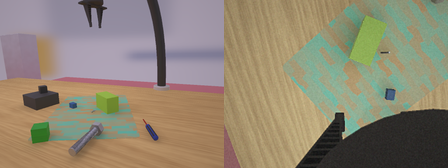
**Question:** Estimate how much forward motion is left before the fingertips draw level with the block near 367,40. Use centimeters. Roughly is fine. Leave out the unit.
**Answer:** 26

